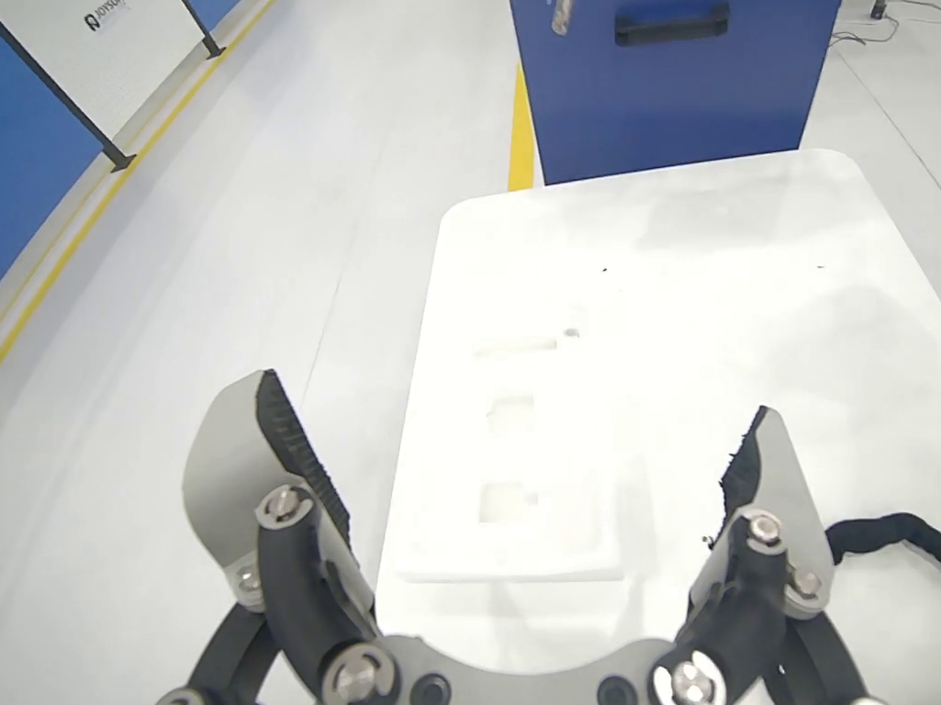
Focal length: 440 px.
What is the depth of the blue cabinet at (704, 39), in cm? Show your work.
True size: about 40.6 cm
Edge pixels: (517, 39), (830, 39)
Size in the image = 830 - 517 = 313 px
Depth = focal length * true size / size in the image = 440 * 40.6 / 313 = 57.1 cm
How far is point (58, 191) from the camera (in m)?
2.230
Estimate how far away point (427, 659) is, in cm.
6.3
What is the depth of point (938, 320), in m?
0.442
